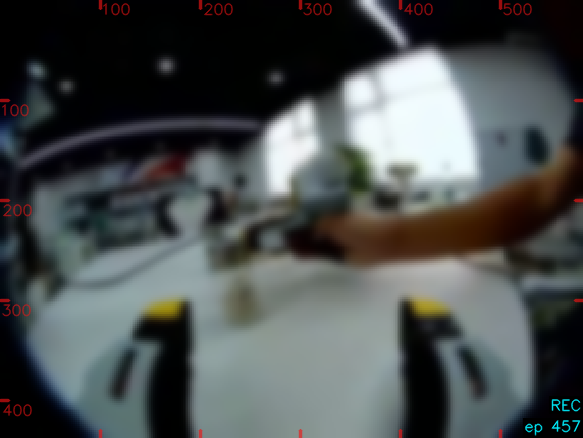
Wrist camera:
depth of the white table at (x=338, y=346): 0.4 feet
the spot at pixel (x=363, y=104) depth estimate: 7.6 feet
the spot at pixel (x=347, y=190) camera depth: 0.7 feet
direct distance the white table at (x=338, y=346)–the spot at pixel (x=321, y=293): 0.3 feet
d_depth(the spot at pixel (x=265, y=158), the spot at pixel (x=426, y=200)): 11.0 feet
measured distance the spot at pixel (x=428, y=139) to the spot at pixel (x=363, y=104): 3.6 feet
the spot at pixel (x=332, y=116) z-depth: 8.9 feet
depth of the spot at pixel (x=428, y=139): 5.7 feet
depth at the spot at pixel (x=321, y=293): 0.7 feet
